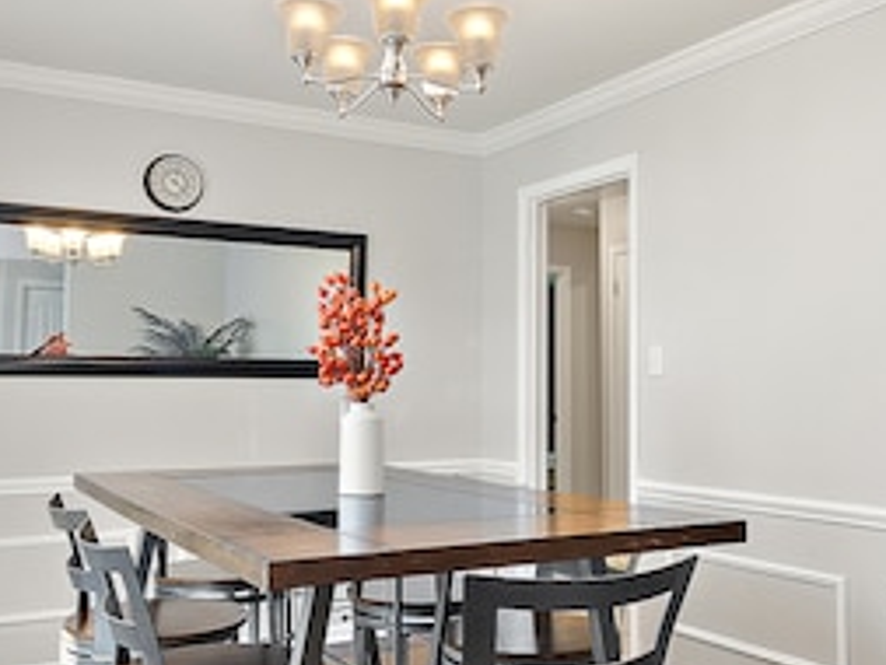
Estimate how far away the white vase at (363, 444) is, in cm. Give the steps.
Endpoints: (360, 401), (360, 498)
Physical size ≈ 22.8 cm
Size in pixels = 498 − 401 = 97 px
Focal length ≈ 1060 px
Distance = focal length × physical size ÷ size in pixels = 1060 × 22.8 ÷ 97 = 249.2 cm
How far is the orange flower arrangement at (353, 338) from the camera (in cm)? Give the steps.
Endpoints: (346, 275), (347, 401)
Physical size ≈ 29.3 cm
Size in pixels = √((347 − 346)² + (401 − 275)²) = 126 px
Distance = focal length × physical size ÷ size in pixels = 1060 × 29.3 ÷ 126 = 246.5 cm
